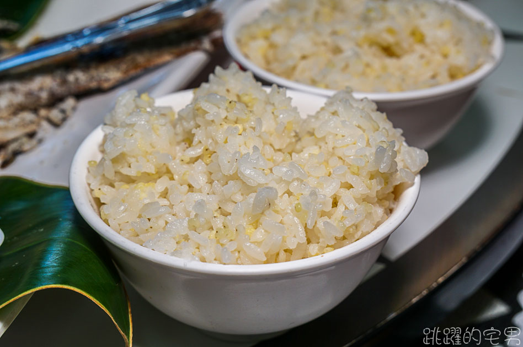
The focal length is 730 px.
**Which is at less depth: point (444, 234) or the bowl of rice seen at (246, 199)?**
the bowl of rice seen at (246, 199)

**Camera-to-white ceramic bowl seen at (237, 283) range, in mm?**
225 millimetres

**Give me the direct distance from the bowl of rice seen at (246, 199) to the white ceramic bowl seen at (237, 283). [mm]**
29 millimetres

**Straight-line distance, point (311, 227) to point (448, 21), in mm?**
172 millimetres

